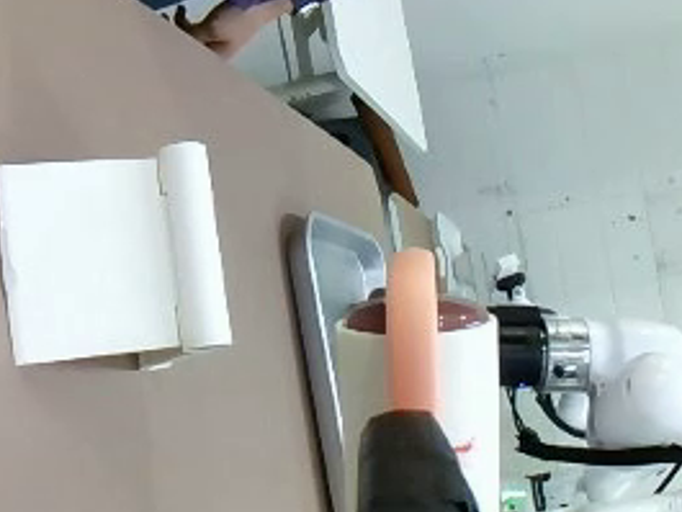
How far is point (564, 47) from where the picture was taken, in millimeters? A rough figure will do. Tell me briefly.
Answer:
Somewhere near 4424 millimetres.
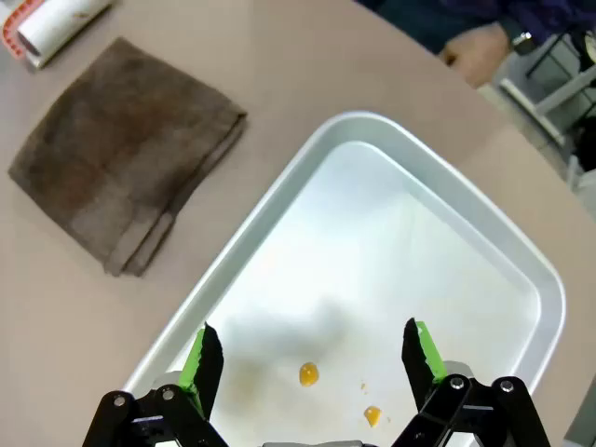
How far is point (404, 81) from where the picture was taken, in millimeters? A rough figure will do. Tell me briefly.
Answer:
Somewhere near 294 millimetres.
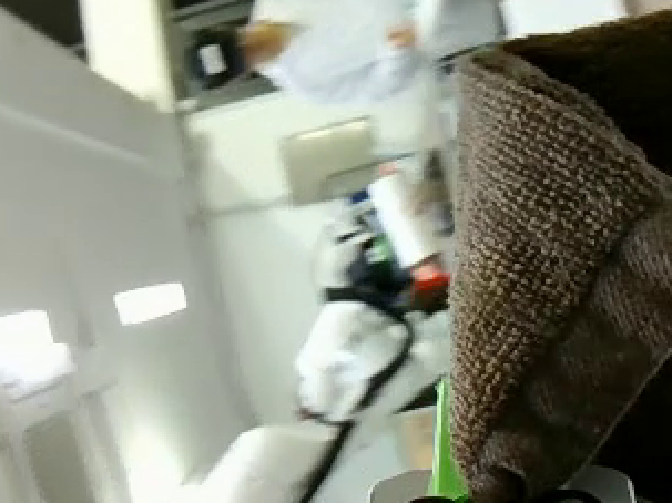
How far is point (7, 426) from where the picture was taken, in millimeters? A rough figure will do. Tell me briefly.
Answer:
Somewhere near 2804 millimetres.
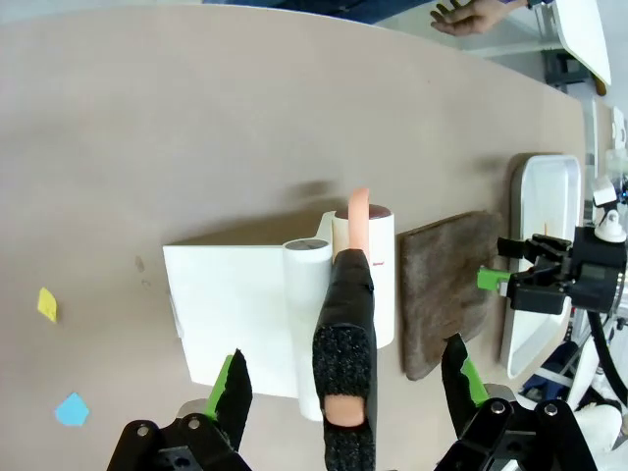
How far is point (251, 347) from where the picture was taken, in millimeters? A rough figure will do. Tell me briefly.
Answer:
Somewhere near 215 millimetres.
